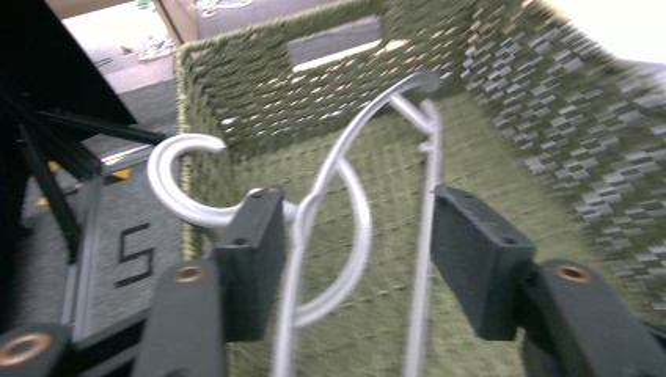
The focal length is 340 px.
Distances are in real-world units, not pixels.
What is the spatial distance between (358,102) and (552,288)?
298mm

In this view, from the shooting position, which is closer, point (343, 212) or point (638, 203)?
point (638, 203)

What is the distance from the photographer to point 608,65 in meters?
0.194

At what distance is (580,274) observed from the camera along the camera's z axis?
67mm

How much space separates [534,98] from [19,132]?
138.4 centimetres

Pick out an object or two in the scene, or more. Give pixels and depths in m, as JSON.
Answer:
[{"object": "hook", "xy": [168, 178], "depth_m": 0.170}]

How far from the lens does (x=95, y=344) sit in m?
0.061

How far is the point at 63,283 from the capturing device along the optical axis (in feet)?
3.337

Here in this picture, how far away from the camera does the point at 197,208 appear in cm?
16.6

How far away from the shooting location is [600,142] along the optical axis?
0.699 ft

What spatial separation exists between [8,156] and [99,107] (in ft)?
1.057

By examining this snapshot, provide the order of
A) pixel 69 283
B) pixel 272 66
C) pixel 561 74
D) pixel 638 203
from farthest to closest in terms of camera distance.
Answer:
pixel 69 283 → pixel 272 66 → pixel 561 74 → pixel 638 203

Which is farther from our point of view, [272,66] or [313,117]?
[313,117]

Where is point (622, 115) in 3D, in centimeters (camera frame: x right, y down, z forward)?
(16.7, -4.2, 19.5)

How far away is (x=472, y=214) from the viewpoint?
0.085 m

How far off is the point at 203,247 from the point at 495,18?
0.278 m

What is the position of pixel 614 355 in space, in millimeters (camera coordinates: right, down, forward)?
(40, 24, 48)

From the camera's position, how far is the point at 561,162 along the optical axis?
0.252 m
